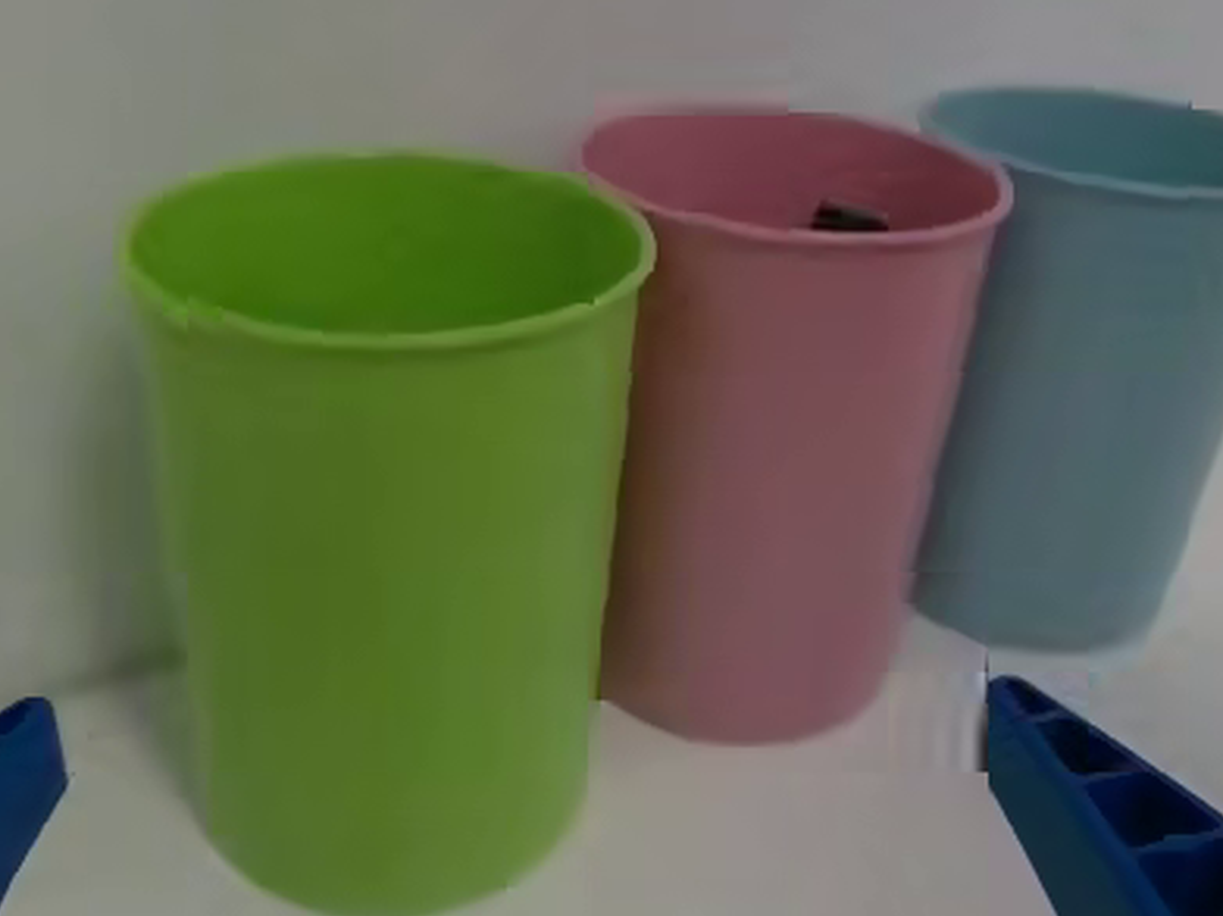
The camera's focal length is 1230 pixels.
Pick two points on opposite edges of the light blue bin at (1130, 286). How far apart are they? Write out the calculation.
Real size ≈ 26.7 cm
Edge pixels: (1099, 646), (1106, 96)
Apparent size = √((1106 - 1099)² + (646 - 96)²) = 550 px
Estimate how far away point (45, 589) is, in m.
0.491
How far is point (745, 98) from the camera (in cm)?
55.9
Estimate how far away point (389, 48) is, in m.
0.466
